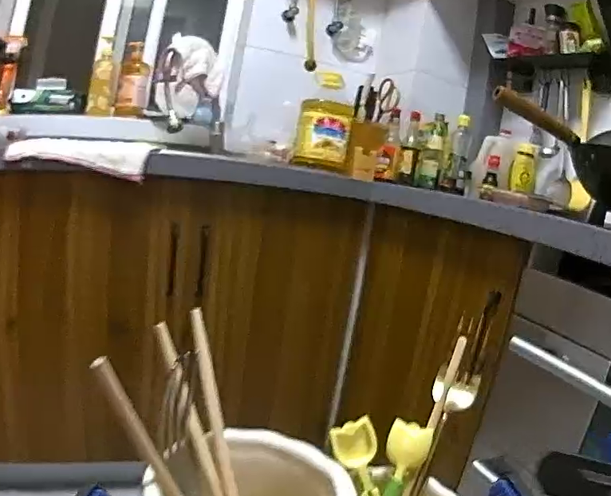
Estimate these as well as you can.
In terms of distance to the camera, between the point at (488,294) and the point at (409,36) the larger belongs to the point at (409,36).
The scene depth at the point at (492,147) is 1.386 metres.
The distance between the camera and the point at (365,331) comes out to 1.110 metres.
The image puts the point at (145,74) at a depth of 1.445 metres.
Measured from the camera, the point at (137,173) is 0.885 metres away.
